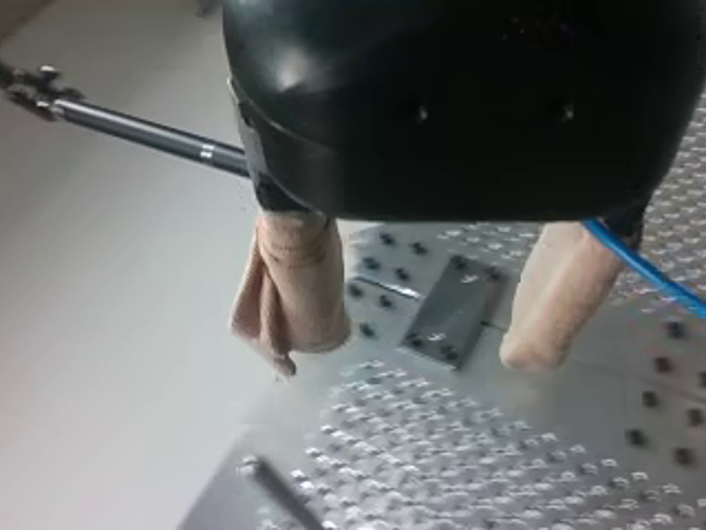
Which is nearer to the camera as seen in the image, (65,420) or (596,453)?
(596,453)

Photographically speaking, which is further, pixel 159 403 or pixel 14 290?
pixel 14 290

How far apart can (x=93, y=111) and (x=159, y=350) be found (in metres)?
0.740

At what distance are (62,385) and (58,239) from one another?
0.460 m

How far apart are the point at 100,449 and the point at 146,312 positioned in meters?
0.328

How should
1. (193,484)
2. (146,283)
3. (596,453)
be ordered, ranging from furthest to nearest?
(146,283) → (193,484) → (596,453)

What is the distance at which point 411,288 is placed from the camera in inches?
21.58

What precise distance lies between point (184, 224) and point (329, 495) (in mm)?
1351

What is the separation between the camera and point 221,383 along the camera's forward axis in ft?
4.589

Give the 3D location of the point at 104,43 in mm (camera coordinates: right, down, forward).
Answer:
(-797, -714, 2252)

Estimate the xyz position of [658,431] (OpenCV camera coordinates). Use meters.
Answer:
(0.202, 0.110, 0.429)

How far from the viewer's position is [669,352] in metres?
0.462

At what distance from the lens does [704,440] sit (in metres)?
0.419

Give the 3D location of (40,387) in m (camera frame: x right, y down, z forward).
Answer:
(-0.677, 0.267, 1.503)

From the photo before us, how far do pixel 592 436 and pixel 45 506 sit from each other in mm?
1211

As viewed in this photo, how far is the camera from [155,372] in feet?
4.781

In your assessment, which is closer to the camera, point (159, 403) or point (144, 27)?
point (159, 403)

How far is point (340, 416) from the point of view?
1.621ft

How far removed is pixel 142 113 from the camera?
6.459 ft

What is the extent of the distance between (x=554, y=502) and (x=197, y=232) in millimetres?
1390

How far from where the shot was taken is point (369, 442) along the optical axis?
1.559 ft

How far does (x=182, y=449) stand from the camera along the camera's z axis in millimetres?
1325

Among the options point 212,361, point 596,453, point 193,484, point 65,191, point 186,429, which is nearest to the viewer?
point 596,453
